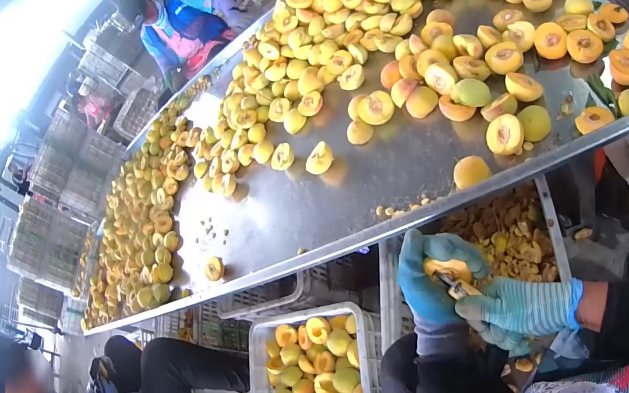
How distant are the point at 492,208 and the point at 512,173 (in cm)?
35.8

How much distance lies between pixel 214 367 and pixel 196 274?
310mm

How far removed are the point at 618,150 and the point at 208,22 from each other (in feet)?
6.23

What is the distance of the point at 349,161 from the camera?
705 mm

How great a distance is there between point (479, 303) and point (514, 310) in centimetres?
3.9

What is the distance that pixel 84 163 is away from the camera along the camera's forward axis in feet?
6.71

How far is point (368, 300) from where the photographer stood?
3.358ft

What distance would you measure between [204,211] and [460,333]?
797 mm

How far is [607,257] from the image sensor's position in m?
0.61

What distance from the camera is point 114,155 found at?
2.24m

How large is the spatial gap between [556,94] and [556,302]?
353mm

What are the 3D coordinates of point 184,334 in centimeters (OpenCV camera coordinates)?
(-56.9, 57.5, 137.4)

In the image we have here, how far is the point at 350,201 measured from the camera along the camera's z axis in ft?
2.11

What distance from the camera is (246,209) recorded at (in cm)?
85.7

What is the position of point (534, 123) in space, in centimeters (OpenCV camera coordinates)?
(31.6, -10.8, 44.2)

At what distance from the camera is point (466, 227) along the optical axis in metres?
0.77

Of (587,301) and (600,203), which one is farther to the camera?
(600,203)

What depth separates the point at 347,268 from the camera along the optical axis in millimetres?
1008

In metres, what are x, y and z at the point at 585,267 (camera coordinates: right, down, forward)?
(0.601, 0.169, 0.630)
